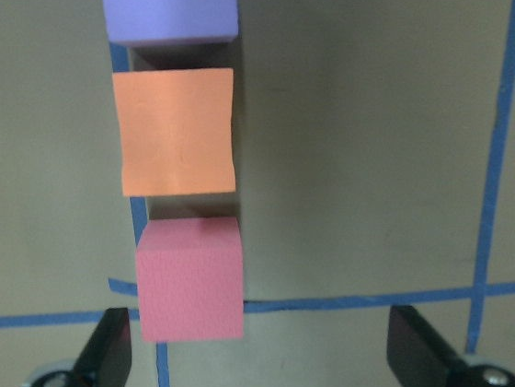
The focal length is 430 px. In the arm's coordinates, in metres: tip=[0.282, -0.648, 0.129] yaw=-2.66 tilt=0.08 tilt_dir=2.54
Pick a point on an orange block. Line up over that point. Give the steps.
Orange block: at (175, 111)
Spot straight below the gripper: (241, 208)
Error right in the image ≈ -0.035 m
Error up in the image ≈ 0.068 m
Image right, in the arm's axes = (cos(yaw), sin(yaw)) = (cos(-2.66), sin(-2.66)) = (-0.886, -0.463)
Image up, in the arm's axes = (-sin(yaw), cos(yaw)) = (0.463, -0.886)
Move = error right * image right + error up * image up = -0.035 * (-0.886, -0.463) + 0.068 * (0.463, -0.886) = (0.062, -0.044) m
Target = tip + move = (0.282, -0.648) + (0.062, -0.044) = (0.344, -0.692) m
Distance to move = sqrt(0.062^2 + (-0.044)^2) = 0.076 m
Already lined up (within 0.02 m)? 0.076 >= 0.02, so no
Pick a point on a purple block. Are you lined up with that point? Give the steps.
Purple block: at (145, 17)
Spot straight below the gripper: (241, 208)
Error right in the image ≈ -0.045 m
Error up in the image ≈ 0.110 m
Image right, in the arm's axes = (cos(yaw), sin(yaw)) = (cos(-2.66), sin(-2.66)) = (-0.886, -0.463)
Image up, in the arm's axes = (-sin(yaw), cos(yaw)) = (0.463, -0.886)
Move = error right * image right + error up * image up = -0.045 * (-0.886, -0.463) + 0.110 * (0.463, -0.886) = (0.091, -0.077) m
Target = tip + move = (0.282, -0.648) + (0.091, -0.077) = (0.373, -0.725) m
Distance to move = sqrt(0.091^2 + (-0.077)^2) = 0.119 m
Lined up (within 0.02 m)? 0.119 >= 0.02, so no
